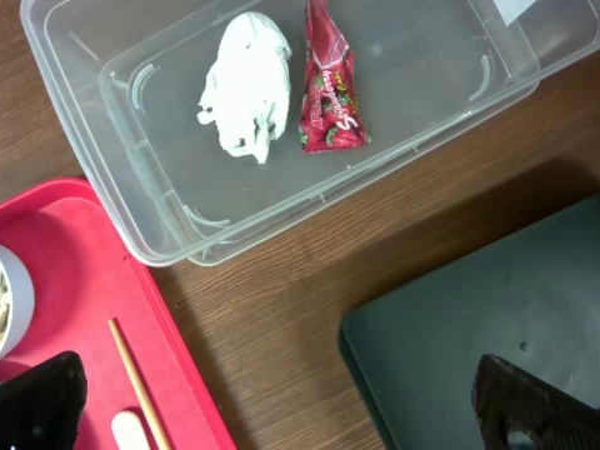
Query: Along the viewing direction, how far away is the red wrapper at (330, 81), in centimetres?
Result: Around 32 centimeters.
Query: the depth at the flat black tray at (483, 325), in centimetres?
Result: Around 32 centimeters.
Query: What's the depth of the white tissue at (245, 81) in this frame, in centimetres?
Result: Around 30 centimeters.
Query: Not the pixel distance, the real one: how far is the white tissue at (245, 81) from the flat black tray at (483, 325), in centimetres?
Result: Around 26 centimeters.
Query: Does the gap between the lens and the point at (93, 381) exceed 60 centimeters? Write 1 for yes and 0 for no.
Result: 0
Query: The point at (53, 214) — depth, in centimetres?
Result: Around 32 centimeters.
Query: How far into the scene is the point at (260, 71), counting from the camera, in centimetres?
Result: Around 30 centimeters.
